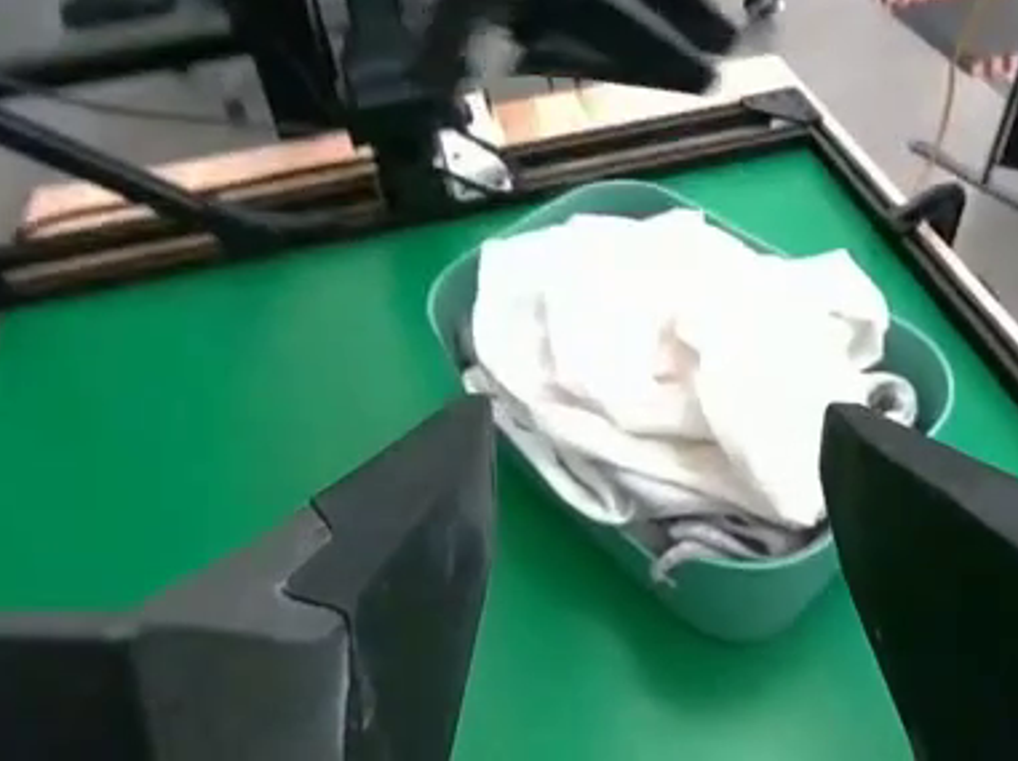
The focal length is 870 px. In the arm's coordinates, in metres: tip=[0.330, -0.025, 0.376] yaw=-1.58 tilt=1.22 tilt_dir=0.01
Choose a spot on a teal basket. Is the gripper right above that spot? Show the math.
Teal basket: pixel (741, 599)
Going straight down, the gripper lands: below the image
Offset right in the image ~ 0.051 m
Offset up in the image ~ 0.157 m
Image right, in the arm's axes = (cos(yaw), sin(yaw)) = (cos(-1.58), sin(-1.58)) = (-0.009, -1.000)
Image up, in the arm's axes = (-sin(yaw), cos(yaw)) = (1.000, -0.009)
Move = offset right * image right + offset up * image up = 0.051 * (-0.009, -1.000) + 0.157 * (1.000, -0.009) = (0.157, -0.052) m
Goal = tip + move = (0.330, -0.025) + (0.157, -0.052) = (0.487, -0.077) m
Length of the move = sqrt(0.157**2 + (-0.052)**2) = 0.165 m
Lined up (within 0.02 m)? 0.165 >= 0.02, so no
